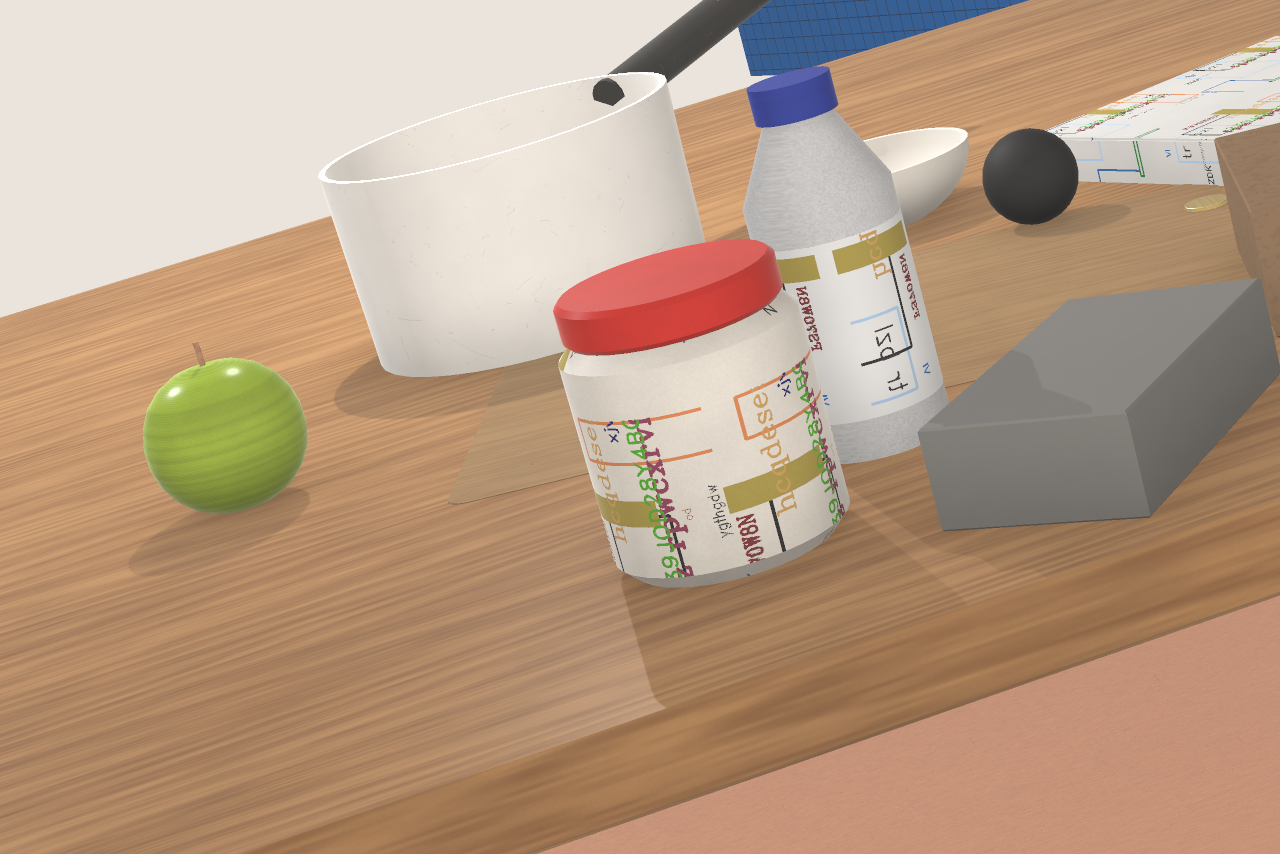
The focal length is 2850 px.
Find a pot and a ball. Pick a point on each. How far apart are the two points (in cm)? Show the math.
Pot: pixel (520, 210), depth ≈ 126.8 cm
Ball: pixel (1030, 176), depth ≈ 125.2 cm
Offset in the image plane ≈ 22.5 cm
Depth offset = 126.8 - 125.2 = 1.6 cm
Distance = √(offset in the image plane² + depth offset²) = √(22.5² + 1.6²) = 22.6 cm
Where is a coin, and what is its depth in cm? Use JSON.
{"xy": [1206, 203], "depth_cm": 122.1}
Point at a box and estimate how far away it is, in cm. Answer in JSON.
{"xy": [1101, 407], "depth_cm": 87.5}
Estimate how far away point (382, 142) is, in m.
1.401
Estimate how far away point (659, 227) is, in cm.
130.3
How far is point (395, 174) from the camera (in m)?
1.406
